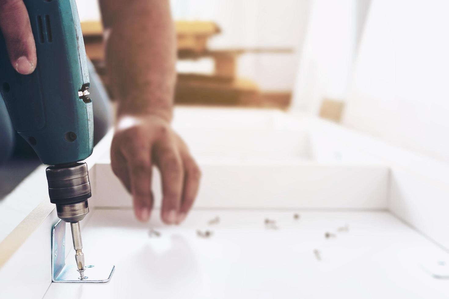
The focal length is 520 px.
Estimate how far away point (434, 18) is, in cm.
72.4
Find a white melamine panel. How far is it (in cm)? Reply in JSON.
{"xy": [267, 186], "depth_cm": 66.6}
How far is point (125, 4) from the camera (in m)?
0.693
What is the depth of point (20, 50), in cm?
38.9
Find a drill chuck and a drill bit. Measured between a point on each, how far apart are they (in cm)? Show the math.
Drill chuck: at (69, 190), depth ≈ 41.0 cm
Drill bit: at (78, 248), depth ≈ 44.2 cm
Gap across the image ≈ 5.2 cm
Depth gap = 44.2 − 41.0 = 3.2 cm
Distance = √(gap across the image² + depth gap²) = √(5.2² + 3.2²) = 6.1 cm
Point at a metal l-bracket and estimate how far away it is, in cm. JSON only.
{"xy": [72, 269], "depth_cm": 46.8}
